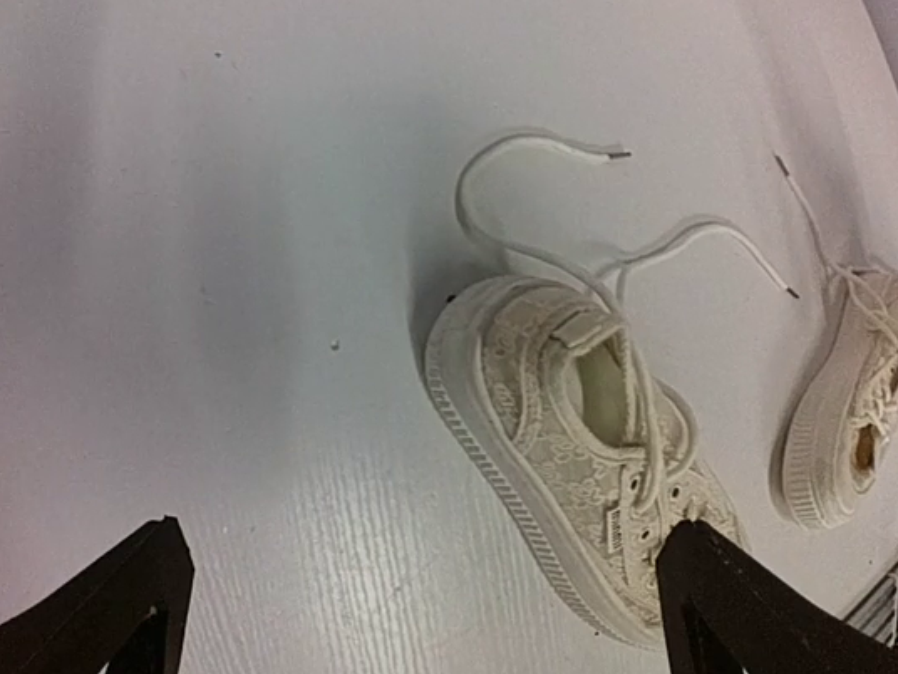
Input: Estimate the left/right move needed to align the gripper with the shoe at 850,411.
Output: From here, 11.7 inches right.
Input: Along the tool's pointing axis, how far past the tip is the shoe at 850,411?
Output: 7.3 inches more.
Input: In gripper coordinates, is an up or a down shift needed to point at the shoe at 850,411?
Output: You'd move down.
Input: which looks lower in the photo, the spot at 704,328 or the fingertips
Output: The fingertips are lower in the photo.
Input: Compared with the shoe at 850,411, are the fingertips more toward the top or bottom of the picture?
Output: The fingertips are nearer the bottom of the picture than the shoe at 850,411.
